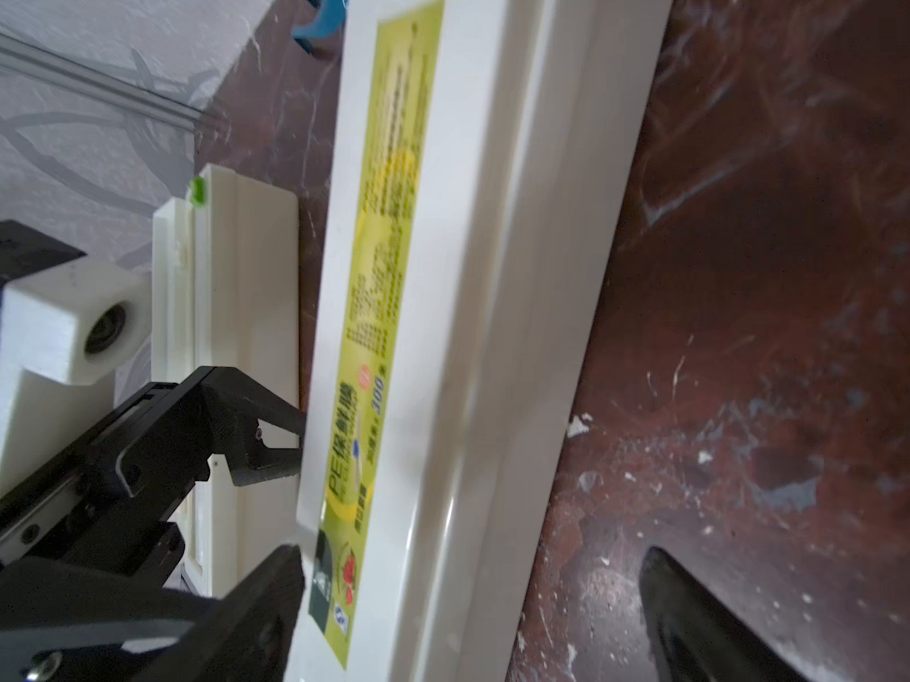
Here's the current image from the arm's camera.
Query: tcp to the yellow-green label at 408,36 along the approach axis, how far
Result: It's 8.2 centimeters.
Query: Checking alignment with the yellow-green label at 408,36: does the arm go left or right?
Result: Confirmed: left.
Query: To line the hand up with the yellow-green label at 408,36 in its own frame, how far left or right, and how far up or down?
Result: You'd move 1.9 centimeters to the left and 11.4 centimeters up.
